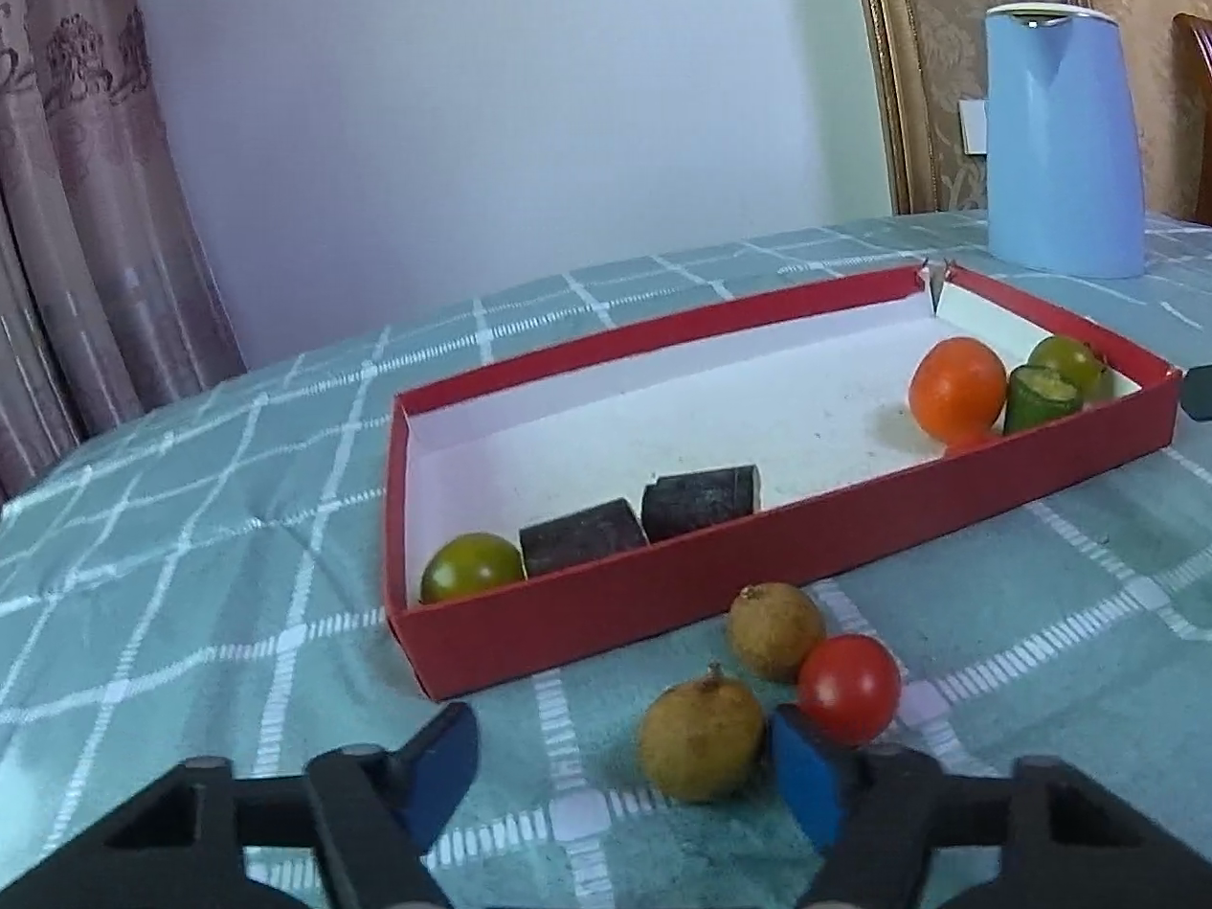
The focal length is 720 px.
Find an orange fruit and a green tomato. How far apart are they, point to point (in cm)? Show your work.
Orange fruit: at (958, 386), depth ≈ 24.3 cm
Green tomato: at (471, 568), depth ≈ 19.5 cm
Offset in the image plane ≈ 17.9 cm
Depth offset = 24.3 − 19.5 = 4.8 cm
Straight-line distance = √(offset in the image plane² + depth offset²) = √(17.9² + 4.8²) = 18.5 cm
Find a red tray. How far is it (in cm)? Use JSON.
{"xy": [837, 532], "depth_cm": 19.9}
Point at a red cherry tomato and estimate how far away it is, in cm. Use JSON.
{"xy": [847, 688], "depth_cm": 15.2}
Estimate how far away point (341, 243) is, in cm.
108.7
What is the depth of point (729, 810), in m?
0.15
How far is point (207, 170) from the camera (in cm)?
99.3
